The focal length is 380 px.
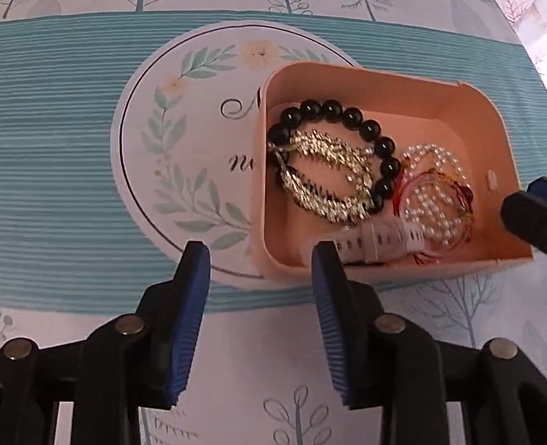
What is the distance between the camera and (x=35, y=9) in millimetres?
243

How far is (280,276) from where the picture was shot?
203mm

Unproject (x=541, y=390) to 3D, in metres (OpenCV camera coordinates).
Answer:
(0.053, 0.037, 0.058)

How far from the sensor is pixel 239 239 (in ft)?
0.75

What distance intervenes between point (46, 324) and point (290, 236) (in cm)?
15.6

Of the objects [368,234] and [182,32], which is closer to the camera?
[368,234]

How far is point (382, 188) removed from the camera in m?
0.24

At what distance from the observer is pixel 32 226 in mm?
204

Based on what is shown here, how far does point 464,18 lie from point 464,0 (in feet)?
0.12

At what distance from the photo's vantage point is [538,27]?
17.16 inches

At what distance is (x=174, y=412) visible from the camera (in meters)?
0.19

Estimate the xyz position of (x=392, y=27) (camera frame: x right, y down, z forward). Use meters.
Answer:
(0.113, -0.175, 0.308)

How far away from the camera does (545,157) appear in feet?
0.99

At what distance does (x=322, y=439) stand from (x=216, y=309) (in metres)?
0.10

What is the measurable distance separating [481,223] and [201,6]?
0.916 ft

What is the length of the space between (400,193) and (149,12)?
23.8 cm

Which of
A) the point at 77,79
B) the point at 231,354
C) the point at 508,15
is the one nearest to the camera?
the point at 231,354

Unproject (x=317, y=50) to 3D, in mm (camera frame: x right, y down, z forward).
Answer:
(36, -135, 281)

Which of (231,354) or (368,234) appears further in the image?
(231,354)

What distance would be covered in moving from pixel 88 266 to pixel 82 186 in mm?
50

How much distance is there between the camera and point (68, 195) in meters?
0.21

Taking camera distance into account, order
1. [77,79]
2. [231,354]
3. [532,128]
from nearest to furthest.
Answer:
[231,354] → [77,79] → [532,128]

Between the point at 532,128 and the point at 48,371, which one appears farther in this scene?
the point at 532,128
